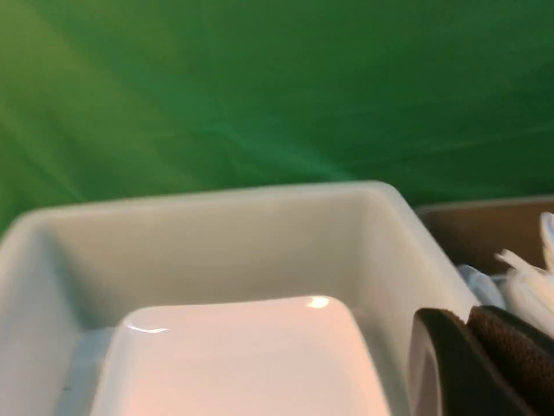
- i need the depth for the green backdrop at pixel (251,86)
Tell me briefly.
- About 54.4 cm.
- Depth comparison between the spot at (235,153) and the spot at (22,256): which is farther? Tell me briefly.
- The spot at (235,153).
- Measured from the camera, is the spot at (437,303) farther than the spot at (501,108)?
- no
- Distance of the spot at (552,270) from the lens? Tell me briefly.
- Depth: 57.8 cm.
